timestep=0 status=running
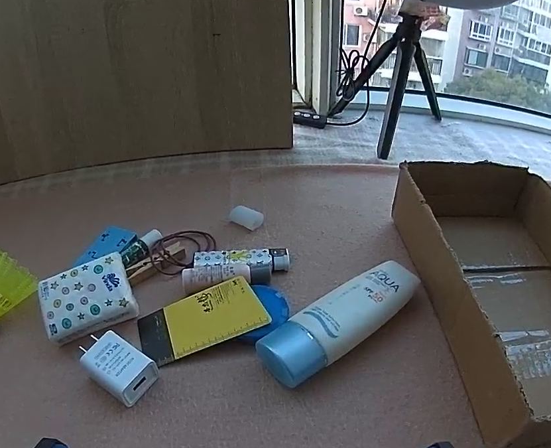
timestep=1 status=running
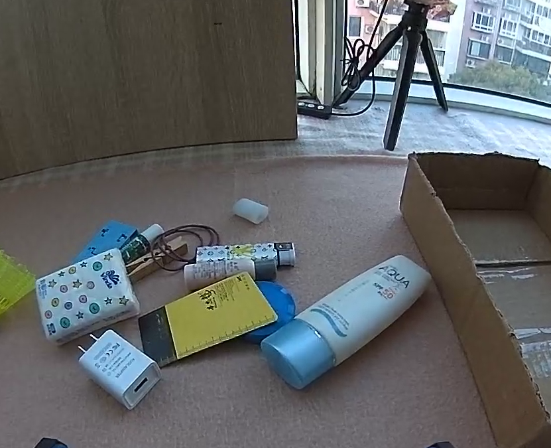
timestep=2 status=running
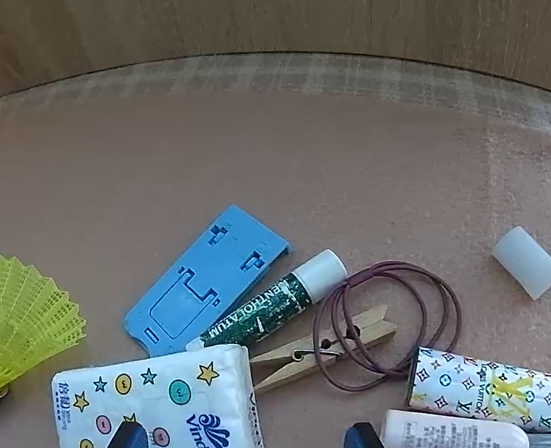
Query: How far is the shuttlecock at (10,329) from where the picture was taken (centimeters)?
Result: 15.2cm or so.
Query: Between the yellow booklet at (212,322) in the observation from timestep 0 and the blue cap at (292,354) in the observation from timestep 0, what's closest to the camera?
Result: Closer: the blue cap
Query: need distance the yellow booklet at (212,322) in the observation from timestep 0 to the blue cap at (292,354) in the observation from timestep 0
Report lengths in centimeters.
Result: 7.1cm
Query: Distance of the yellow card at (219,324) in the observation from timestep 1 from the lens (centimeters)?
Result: About 28.0cm from the camera.
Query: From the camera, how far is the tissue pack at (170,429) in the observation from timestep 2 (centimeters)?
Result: Maybe 11.6cm.
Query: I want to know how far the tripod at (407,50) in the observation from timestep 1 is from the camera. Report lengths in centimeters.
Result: I'd estimate 46.7cm.
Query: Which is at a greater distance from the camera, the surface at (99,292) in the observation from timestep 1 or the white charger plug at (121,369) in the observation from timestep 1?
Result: The surface at (99,292) in the observation from timestep 1 sits farther back.
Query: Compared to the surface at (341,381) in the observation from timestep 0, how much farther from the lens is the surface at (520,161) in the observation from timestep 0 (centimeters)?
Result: Around 27.7cm, I think.
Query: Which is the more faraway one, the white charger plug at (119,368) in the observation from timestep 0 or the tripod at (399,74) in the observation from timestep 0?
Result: Farther: the tripod
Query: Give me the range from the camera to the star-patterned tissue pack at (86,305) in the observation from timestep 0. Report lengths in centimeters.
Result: The star-patterned tissue pack at (86,305) in the observation from timestep 0 sits about 28.7cm away.
